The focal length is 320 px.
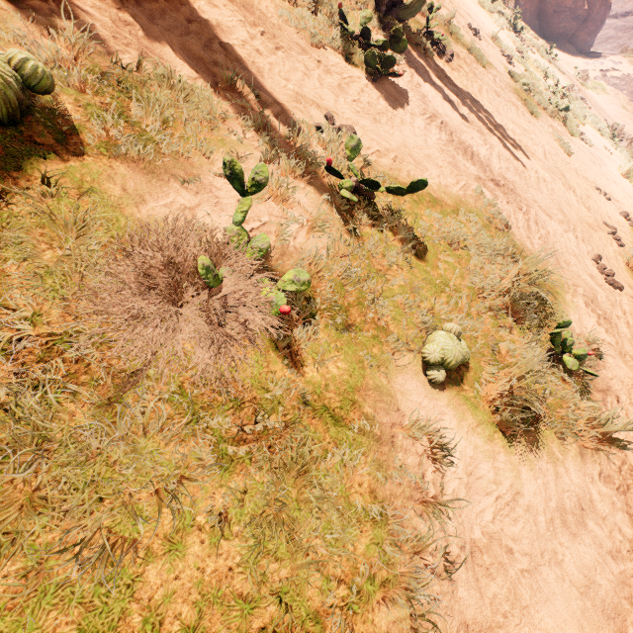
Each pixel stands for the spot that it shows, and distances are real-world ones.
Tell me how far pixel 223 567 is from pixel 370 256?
211cm

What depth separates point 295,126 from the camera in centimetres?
290

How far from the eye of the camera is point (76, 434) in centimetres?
116

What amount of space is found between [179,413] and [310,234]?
1461 millimetres

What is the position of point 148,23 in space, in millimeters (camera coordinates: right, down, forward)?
(-1360, -2380, 2568)

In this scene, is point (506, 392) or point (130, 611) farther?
point (506, 392)

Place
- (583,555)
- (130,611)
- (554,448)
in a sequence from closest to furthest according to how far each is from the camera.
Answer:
(130,611) → (583,555) → (554,448)

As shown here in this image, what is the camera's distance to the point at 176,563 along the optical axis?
3.86 ft

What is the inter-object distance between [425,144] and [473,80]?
4.67 m

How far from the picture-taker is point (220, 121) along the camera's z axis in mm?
2334

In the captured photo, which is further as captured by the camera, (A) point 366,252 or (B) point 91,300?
(A) point 366,252

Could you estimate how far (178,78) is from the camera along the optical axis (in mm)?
2248

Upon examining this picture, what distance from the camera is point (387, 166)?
3.34 m

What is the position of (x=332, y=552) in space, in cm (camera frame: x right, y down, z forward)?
(7, 106, 143)

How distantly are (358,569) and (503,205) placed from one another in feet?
15.4

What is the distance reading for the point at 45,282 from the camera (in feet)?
4.33

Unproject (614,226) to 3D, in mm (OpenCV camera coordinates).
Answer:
(6452, -1958, 6848)

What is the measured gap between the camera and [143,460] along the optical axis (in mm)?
1262

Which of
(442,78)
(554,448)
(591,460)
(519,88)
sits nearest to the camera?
(554,448)

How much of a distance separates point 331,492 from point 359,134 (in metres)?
3.38

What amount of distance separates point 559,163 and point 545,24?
23.3 meters

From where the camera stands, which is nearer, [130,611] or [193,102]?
[130,611]

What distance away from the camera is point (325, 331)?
6.57ft
